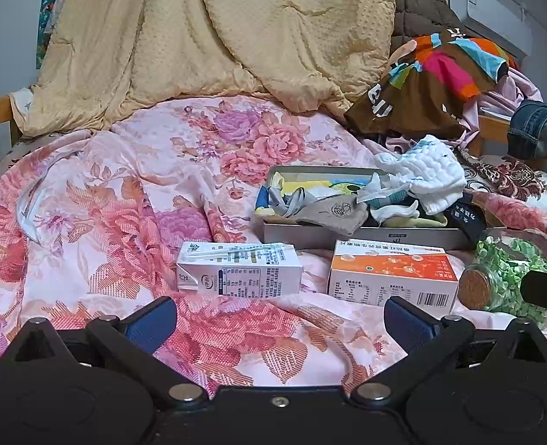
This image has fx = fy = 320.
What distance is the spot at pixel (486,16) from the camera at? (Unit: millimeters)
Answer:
About 1261mm.
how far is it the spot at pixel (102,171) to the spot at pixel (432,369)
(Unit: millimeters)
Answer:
My estimate is 422mm.
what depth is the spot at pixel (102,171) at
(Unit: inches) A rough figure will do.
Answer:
Approximately 15in.
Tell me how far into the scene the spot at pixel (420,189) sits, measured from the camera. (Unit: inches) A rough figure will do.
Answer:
About 15in from the camera.
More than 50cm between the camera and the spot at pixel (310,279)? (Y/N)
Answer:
N
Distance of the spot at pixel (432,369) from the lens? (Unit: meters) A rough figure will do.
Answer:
Roughly 0.07m from the viewpoint.
